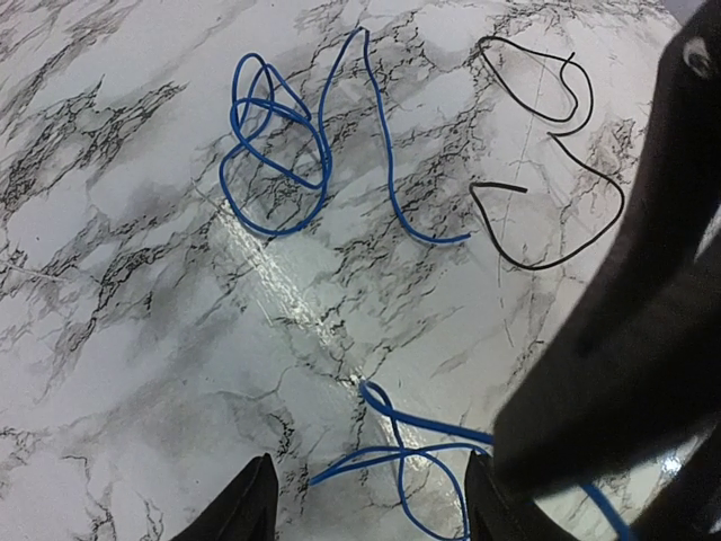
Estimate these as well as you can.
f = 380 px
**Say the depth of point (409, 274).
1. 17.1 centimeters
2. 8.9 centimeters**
1. 17.1 centimeters

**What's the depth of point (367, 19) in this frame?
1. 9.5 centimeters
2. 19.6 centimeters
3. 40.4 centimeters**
2. 19.6 centimeters

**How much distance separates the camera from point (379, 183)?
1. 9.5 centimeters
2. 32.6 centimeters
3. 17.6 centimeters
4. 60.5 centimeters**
3. 17.6 centimeters

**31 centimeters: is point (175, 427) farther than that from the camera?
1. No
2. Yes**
1. No

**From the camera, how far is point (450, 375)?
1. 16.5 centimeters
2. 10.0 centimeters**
1. 16.5 centimeters

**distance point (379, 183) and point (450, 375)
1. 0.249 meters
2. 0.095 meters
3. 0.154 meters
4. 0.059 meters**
2. 0.095 meters

